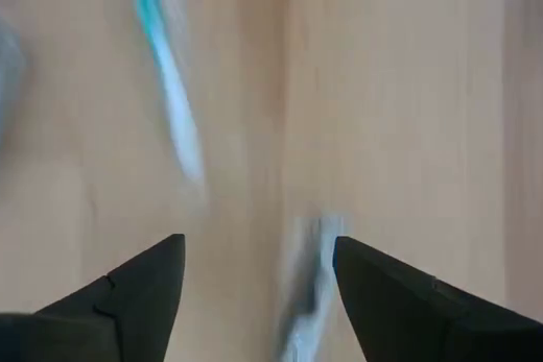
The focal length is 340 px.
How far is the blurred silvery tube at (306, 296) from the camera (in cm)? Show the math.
Physical span ≈ 1.9 cm
Edge pixels: (292, 292), (331, 303)
Span in the image = √((331 - 292)² + (303 - 292)²) = 41 px
Depth = focal length · physical span / span in the image = 340 · 1.9 / 41 = 15.8 cm
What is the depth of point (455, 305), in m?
0.06
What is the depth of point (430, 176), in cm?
16.3
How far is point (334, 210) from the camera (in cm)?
16.0
